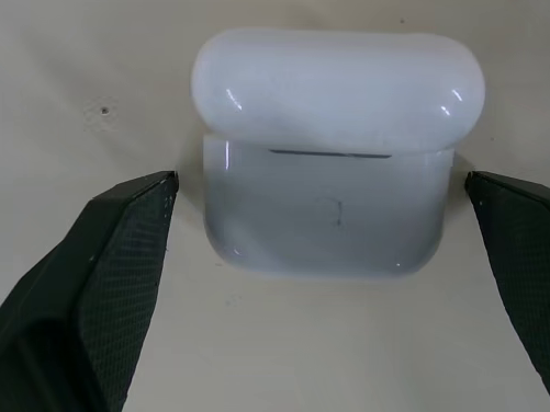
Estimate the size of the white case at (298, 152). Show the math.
Physical span ≈ 5.0 cm
Edges: (203, 149), (453, 157)
Span in the image = √((453 − 203)² + (157 − 149)²) = 250 px
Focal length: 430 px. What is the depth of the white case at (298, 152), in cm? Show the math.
Distance from the camera = focal length × physical span ÷ span in the image = 430 × 5.0 ÷ 250 = 8.6 cm
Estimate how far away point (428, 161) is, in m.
0.08
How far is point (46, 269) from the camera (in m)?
0.06
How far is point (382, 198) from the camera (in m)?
0.08
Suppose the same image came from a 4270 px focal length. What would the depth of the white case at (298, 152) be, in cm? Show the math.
Distance from the camera = focal length × physical span ÷ span in the image = 4270 × 5.0 ÷ 250 = 85.4 cm
